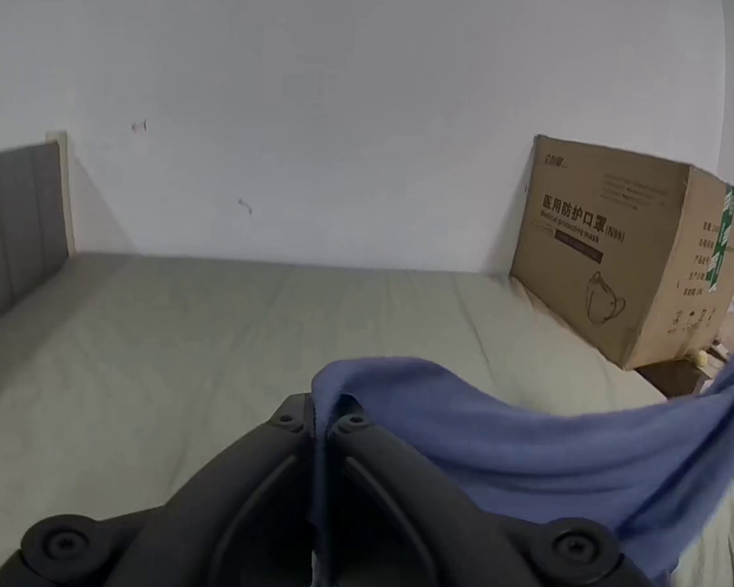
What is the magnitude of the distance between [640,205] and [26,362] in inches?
52.82

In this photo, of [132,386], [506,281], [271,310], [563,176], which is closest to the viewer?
[132,386]

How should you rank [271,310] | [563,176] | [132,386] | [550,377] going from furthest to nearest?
[563,176], [271,310], [550,377], [132,386]

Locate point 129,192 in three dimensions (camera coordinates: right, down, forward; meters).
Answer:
(-0.709, -0.285, 0.907)

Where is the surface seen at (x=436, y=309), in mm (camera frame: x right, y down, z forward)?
(180, 44, 943)

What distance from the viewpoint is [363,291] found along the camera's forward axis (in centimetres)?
98.2

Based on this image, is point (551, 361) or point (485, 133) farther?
point (485, 133)

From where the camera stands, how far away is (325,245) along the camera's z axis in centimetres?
111.1

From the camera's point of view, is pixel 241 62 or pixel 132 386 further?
pixel 241 62

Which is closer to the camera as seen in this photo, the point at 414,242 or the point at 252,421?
the point at 252,421

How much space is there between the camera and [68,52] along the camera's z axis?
2.164ft

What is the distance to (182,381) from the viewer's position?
1.825ft

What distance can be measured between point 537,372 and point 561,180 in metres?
0.62

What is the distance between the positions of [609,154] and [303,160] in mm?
860

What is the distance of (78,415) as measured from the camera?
422mm

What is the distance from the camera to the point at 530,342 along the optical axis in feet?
2.77

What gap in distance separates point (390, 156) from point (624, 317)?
0.79 m

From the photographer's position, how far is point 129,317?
26.80 inches

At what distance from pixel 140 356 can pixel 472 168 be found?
105.3 cm

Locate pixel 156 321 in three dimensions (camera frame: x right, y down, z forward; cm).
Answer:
(-44.3, 7.1, 69.3)

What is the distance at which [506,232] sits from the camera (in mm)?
1231

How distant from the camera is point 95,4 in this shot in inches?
24.27

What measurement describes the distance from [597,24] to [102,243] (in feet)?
6.32
